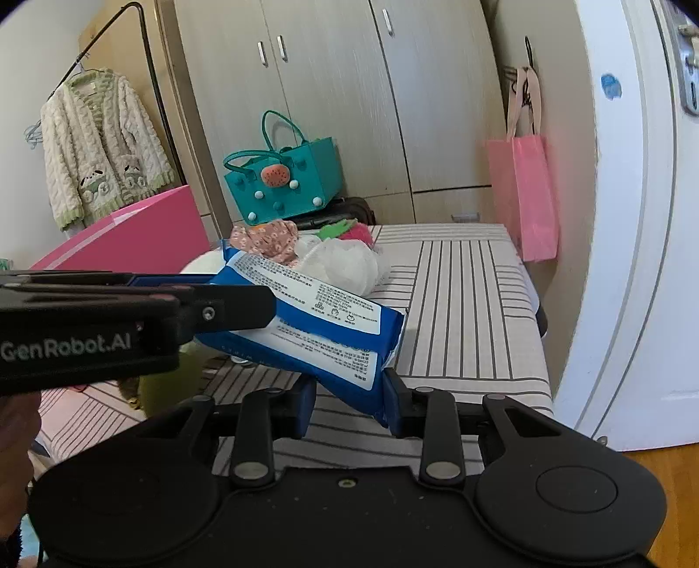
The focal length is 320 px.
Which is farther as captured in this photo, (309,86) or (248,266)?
(309,86)

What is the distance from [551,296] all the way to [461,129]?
23.80 inches

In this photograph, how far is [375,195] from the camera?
1.068 meters

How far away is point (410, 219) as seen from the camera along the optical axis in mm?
1091

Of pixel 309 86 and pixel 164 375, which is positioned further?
pixel 309 86

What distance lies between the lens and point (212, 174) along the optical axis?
1.281 meters

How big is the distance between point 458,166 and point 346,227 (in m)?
0.832

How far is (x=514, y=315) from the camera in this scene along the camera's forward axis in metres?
0.206

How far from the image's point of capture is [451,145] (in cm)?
92.0

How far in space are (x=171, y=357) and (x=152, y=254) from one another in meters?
0.321

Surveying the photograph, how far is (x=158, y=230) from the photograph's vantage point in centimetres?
33.3

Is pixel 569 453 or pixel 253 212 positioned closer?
pixel 569 453

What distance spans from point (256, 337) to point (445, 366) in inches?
4.34

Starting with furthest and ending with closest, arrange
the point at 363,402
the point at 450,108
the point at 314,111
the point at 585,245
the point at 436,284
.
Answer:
the point at 314,111 → the point at 450,108 → the point at 585,245 → the point at 436,284 → the point at 363,402

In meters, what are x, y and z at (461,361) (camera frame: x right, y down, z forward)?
(0.069, 0.033, 0.183)

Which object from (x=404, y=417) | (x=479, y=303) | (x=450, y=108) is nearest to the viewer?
(x=404, y=417)

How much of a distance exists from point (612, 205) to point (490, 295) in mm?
333

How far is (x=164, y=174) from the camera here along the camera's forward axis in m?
1.118

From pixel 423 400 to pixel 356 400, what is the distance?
1.56 inches

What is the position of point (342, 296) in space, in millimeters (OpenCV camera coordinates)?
(-2, -4, 169)

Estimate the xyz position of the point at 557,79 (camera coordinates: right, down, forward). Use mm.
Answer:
(373, -398, 378)

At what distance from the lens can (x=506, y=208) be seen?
72.2 cm

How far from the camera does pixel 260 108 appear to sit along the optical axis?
94.7 cm
